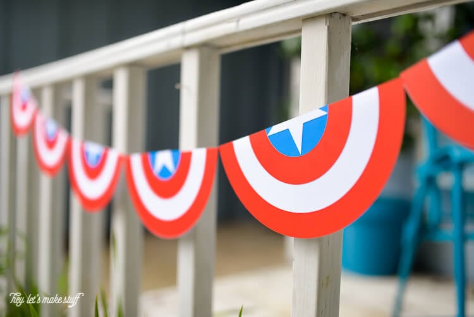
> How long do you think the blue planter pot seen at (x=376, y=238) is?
1.1 ft
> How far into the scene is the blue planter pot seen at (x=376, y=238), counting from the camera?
8.2 ft
